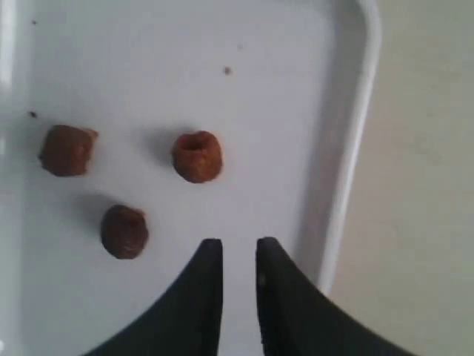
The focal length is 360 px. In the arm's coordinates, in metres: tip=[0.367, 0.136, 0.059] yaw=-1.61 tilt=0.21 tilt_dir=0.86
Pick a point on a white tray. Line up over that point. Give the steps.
White tray: pixel (130, 70)
Where the gripper would land: (260, 197)
Offset right in the picture ≈ -0.072 m
Offset up in the picture ≈ 0.063 m
Picture right, in the arm's axes = (cos(yaw), sin(yaw)) = (cos(-1.61), sin(-1.61)) = (-0.039, -0.999)
Picture up, in the arm's axes = (-sin(yaw), cos(yaw)) = (0.999, -0.039)
Move = offset right * picture right + offset up * picture up = -0.072 * (-0.039, -0.999) + 0.063 * (0.999, -0.039) = (0.066, 0.069) m
New position = tip + move = (0.367, 0.136) + (0.066, 0.069) = (0.433, 0.205) m
Distance to move = sqrt(0.066^2 + 0.069^2) = 0.095 m
Already lined up (within 0.02 m)? 0.095 >= 0.02, so no
